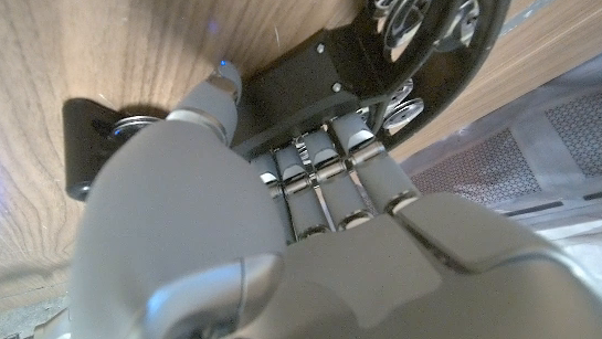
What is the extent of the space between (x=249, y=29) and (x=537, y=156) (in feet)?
1.44

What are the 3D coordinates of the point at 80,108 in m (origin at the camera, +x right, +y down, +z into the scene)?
(-0.106, -0.027, 0.110)

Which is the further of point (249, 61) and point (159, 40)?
point (249, 61)

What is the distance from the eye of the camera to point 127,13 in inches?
3.71

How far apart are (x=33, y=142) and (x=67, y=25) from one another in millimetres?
85

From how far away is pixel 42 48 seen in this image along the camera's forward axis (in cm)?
9.2

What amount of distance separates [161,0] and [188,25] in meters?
0.01

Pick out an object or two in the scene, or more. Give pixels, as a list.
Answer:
- tambourine [420, 39]

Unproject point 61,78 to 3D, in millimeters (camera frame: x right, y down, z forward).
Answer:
(-111, -38, 106)

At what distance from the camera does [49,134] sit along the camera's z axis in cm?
12.9

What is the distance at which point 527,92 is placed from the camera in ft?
1.33

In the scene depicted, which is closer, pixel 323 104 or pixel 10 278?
pixel 323 104

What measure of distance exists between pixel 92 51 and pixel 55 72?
20 mm

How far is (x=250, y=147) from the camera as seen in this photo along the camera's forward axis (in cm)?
12.0

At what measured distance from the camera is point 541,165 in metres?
0.37

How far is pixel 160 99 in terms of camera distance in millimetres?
139

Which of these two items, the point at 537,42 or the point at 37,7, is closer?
the point at 37,7

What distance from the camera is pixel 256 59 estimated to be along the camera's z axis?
0.14 metres
